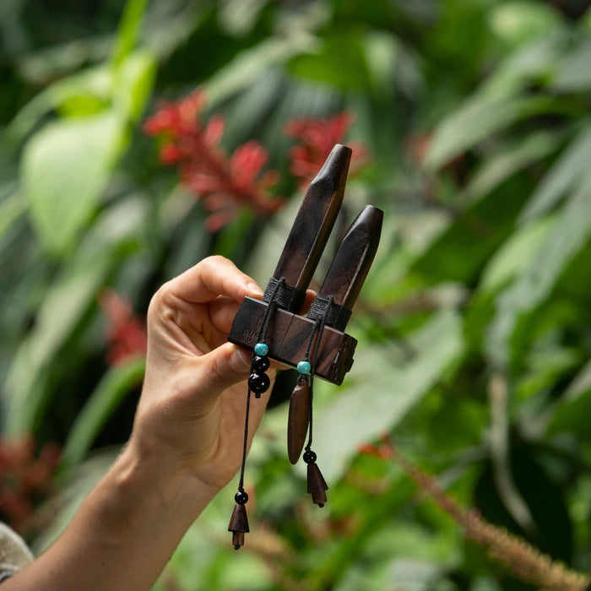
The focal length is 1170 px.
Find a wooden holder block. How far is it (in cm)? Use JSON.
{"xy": [294, 339], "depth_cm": 61.6}
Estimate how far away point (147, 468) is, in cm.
69.0
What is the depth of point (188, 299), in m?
0.681
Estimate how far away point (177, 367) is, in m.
0.671
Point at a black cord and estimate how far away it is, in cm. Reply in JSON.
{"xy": [248, 395], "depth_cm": 63.5}
